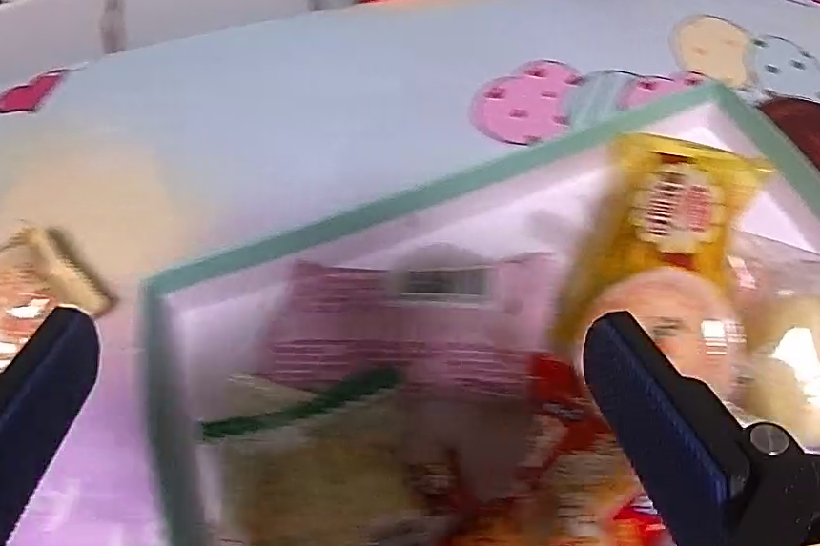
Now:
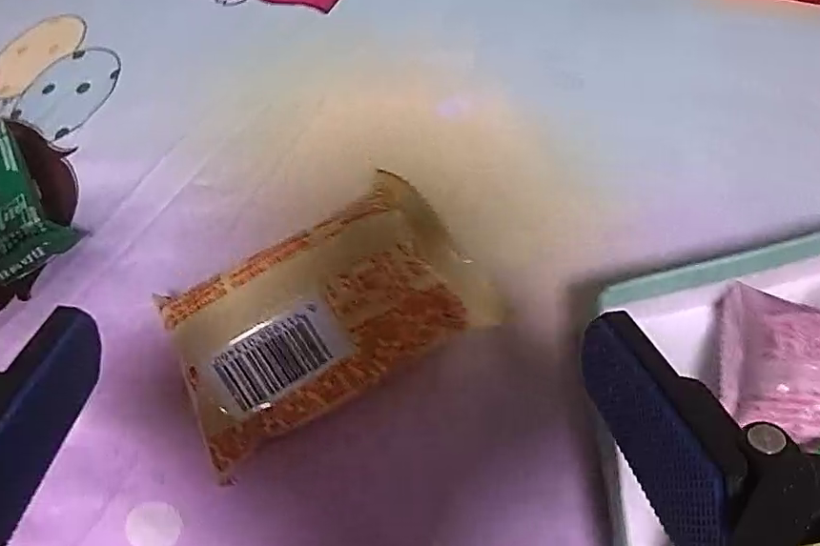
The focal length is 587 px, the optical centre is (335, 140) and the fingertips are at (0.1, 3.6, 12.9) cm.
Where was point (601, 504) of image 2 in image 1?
[161, 447]
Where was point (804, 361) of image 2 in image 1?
[305, 315]
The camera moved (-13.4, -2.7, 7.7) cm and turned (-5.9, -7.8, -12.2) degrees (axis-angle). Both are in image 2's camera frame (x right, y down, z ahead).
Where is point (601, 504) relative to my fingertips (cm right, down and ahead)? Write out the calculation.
Same point in image 1: (161, 447)
Lens distortion: too large to triangulate
Estimated depth ~ 14.3 cm
Right of the camera ~ 8.2 cm
Down from the camera ~ 11.3 cm
Offset = (right, down, depth) - fingertips = (8.2, 11.3, 14.3) - (0.1, 3.6, 12.9) = (8.1, 7.7, 1.4) cm
Between the fingers? no
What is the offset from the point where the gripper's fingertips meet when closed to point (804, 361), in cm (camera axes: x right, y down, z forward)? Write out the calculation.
Same point in image 1: (305, 315)
Lens distortion: too large to triangulate
Estimated depth ~ 12.8 cm
Right of the camera ~ 14.4 cm
Down from the camera ~ 6.8 cm
Offset = (right, down, depth) - fingertips = (14.4, 6.8, 12.8) - (0.1, 3.6, 12.9) = (14.3, 3.2, -0.1) cm
Between the fingers? no
